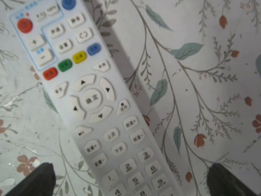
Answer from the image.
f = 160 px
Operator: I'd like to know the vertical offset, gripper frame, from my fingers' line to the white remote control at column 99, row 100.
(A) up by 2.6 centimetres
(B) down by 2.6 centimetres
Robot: A
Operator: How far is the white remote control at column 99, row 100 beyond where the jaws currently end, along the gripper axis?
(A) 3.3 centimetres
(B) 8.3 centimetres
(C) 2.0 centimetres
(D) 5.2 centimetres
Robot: A
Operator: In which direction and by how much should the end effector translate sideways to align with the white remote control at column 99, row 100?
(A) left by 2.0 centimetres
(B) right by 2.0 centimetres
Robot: A
